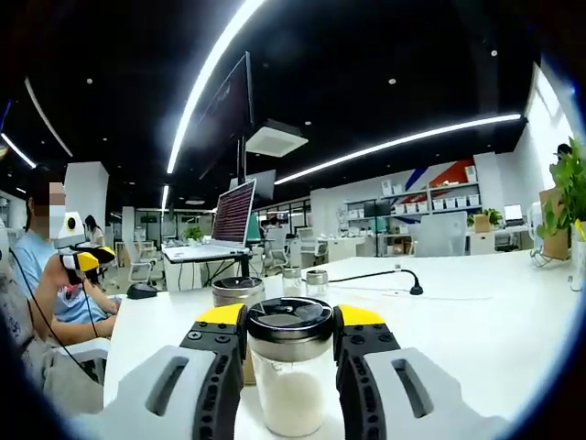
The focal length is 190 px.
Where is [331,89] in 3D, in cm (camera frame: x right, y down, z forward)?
(55.2, -174.8, 214.0)

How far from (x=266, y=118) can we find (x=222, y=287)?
3.106 metres

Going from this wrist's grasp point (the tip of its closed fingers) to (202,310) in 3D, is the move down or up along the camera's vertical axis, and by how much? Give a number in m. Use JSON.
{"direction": "down", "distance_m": 0.153}

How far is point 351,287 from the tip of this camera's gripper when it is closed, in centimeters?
45.6

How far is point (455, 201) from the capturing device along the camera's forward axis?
3291mm

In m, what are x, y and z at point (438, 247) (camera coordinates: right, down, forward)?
(1.052, 0.206, 1.077)

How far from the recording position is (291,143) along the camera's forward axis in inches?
127.40

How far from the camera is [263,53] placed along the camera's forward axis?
4.988ft

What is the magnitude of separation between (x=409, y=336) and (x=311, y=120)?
10.564 feet

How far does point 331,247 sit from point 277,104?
264.8 centimetres

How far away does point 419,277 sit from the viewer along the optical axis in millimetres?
505

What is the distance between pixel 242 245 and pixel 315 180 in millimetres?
4868

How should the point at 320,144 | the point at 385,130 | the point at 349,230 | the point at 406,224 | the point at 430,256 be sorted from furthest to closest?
the point at 349,230, the point at 406,224, the point at 320,144, the point at 385,130, the point at 430,256

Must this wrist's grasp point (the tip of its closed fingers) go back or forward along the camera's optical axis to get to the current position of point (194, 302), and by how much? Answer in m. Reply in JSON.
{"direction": "forward", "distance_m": 0.296}

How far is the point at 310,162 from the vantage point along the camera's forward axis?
447.3cm

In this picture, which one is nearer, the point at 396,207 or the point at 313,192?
the point at 396,207

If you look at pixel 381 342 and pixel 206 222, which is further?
pixel 206 222

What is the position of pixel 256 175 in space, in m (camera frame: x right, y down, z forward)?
(-0.368, -0.469, 2.027)

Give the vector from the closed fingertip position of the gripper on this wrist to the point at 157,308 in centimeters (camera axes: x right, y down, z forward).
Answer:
(-32.9, 15.8, 21.7)

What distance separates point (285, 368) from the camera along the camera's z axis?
0.280ft

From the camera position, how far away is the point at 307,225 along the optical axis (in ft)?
17.653

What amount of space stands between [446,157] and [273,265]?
4.848 m

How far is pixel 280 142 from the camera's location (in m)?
3.181

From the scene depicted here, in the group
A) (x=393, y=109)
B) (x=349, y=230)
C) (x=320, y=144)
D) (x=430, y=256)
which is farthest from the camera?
(x=349, y=230)

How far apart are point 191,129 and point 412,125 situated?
392.2 cm

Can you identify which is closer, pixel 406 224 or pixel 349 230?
pixel 406 224

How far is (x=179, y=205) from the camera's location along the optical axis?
4769 millimetres
